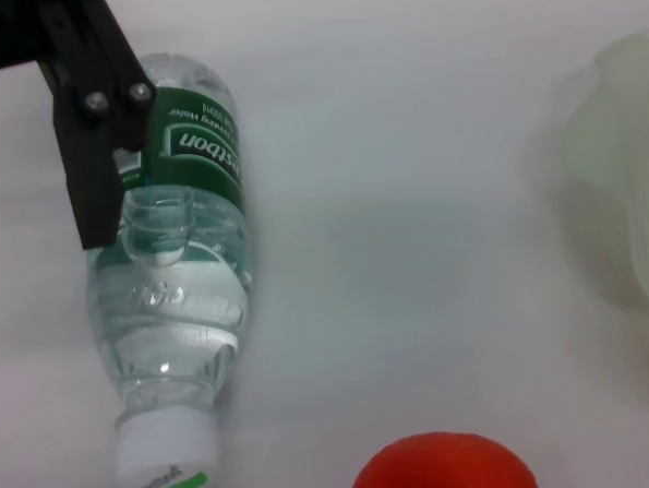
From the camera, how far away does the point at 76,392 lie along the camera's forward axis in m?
0.250

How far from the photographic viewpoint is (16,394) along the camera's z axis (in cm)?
24.8

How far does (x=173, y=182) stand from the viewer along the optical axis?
236mm

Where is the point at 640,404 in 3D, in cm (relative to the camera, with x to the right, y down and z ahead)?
(12.1, 6.2, 25.7)

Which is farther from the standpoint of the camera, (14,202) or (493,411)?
(14,202)

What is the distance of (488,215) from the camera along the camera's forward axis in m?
0.311

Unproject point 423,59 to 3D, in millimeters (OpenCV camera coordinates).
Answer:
(57, -105, 380)

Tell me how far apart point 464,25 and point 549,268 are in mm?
179

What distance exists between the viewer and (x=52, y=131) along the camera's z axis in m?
0.333

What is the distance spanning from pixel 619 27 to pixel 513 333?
0.236 metres

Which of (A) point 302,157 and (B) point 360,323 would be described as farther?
(A) point 302,157

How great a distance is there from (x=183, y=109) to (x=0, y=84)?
15.2 cm

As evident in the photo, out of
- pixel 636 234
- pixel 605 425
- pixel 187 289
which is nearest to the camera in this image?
pixel 187 289

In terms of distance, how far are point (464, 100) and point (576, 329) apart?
0.144 metres

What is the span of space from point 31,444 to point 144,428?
0.204 feet

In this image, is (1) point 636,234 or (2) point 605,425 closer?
(2) point 605,425

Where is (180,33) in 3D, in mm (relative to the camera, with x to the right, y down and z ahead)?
(-83, -122, 385)

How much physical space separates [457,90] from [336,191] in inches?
4.02

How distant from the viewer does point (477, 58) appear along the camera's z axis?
0.382 metres

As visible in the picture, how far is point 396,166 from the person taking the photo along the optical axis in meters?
0.328

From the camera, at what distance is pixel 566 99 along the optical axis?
1.189 ft

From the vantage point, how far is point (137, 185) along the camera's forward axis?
0.234m

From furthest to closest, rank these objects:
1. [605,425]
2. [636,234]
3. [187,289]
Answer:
1. [636,234]
2. [605,425]
3. [187,289]
